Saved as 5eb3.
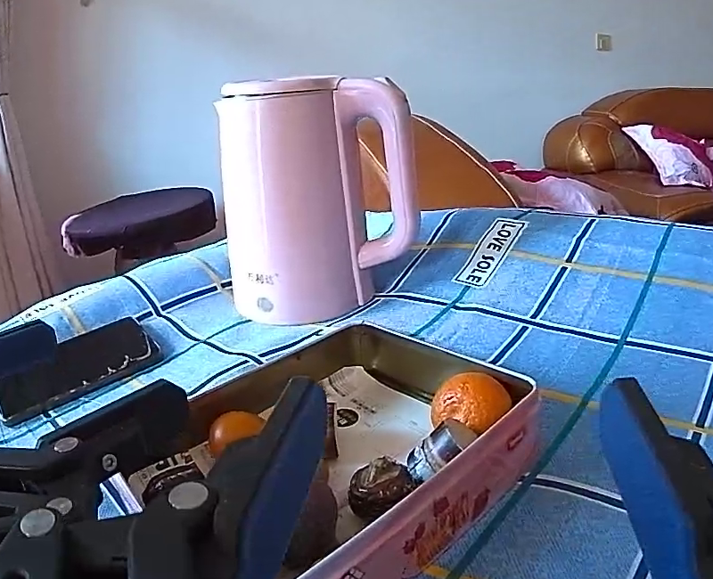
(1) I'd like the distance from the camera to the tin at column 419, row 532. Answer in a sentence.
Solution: The camera is 8.6 inches from the tin at column 419, row 532.
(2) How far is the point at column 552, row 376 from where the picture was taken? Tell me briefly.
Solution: Looks like 14.0 inches.
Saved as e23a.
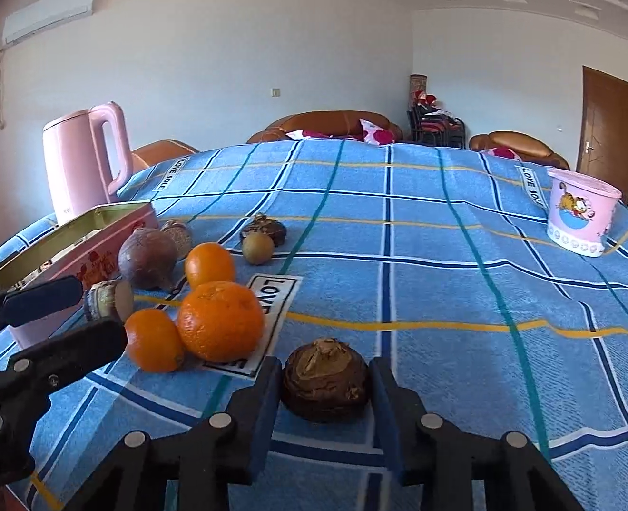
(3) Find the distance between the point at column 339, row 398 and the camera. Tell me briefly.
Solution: Its depth is about 3.7 inches.
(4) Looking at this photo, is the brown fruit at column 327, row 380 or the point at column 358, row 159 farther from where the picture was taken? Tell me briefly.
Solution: My answer is the point at column 358, row 159.
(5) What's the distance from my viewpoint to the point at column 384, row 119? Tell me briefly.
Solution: Close to 127.4 inches.
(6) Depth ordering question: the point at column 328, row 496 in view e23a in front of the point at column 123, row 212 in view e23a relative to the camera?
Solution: Yep.
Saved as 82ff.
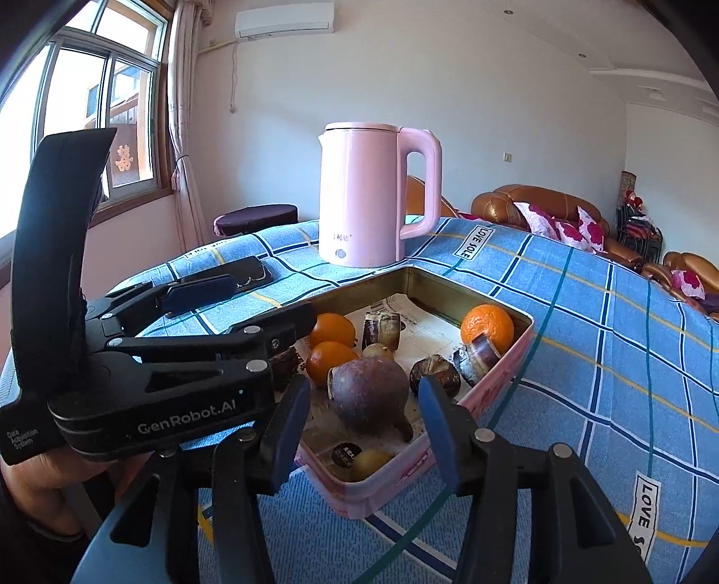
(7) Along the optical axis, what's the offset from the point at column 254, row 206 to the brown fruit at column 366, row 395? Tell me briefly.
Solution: My estimate is -71.0 inches.
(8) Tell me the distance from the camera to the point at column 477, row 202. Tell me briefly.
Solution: About 87.9 inches from the camera.
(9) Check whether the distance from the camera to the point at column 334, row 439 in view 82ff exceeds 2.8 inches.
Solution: Yep.
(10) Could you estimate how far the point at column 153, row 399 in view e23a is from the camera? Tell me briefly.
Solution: 4.6 inches from the camera.
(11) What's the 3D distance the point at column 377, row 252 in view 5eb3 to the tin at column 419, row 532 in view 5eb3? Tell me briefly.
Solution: Around 11.9 inches, point to point.
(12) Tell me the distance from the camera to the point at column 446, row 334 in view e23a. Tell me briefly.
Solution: Maybe 5.7 inches.
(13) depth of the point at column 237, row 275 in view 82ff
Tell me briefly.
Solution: Looks like 13.8 inches.
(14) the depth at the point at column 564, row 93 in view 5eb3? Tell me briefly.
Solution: 97.3 inches or so.
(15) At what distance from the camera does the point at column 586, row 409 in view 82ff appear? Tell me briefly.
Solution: It's roughly 6.3 inches from the lens.
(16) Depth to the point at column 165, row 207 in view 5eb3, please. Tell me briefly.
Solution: Maybe 74.7 inches.
